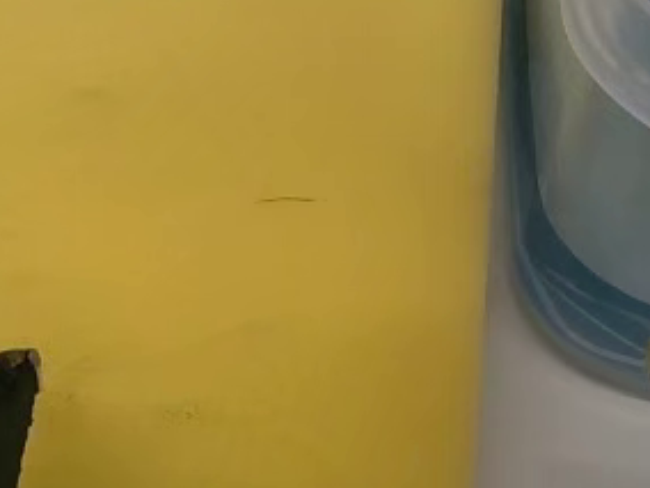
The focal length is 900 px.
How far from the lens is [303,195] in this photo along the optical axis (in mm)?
138

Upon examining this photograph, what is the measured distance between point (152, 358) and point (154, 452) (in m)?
0.014

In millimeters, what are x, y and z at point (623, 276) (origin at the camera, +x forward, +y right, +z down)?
(138, 46, 5)

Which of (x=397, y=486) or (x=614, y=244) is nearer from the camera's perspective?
(x=397, y=486)

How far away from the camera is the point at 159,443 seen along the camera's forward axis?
10.7 cm

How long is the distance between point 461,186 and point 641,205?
0.091 feet

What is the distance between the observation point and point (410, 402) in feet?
0.380

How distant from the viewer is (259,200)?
5.38 inches

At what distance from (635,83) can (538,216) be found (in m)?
0.035

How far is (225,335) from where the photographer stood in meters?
0.119

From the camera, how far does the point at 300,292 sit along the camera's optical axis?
0.126 m

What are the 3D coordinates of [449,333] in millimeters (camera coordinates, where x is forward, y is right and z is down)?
(124, 17, 13)

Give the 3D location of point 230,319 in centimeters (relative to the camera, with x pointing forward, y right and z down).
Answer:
(12.1, -1.3, 1.0)

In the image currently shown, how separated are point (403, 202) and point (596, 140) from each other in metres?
0.030

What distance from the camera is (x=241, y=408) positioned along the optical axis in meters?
0.112

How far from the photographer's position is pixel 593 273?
0.142m

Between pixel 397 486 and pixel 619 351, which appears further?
pixel 619 351

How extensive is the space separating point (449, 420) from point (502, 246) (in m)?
0.042

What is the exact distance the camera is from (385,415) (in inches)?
4.48

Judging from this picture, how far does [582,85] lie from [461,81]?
0.037 meters
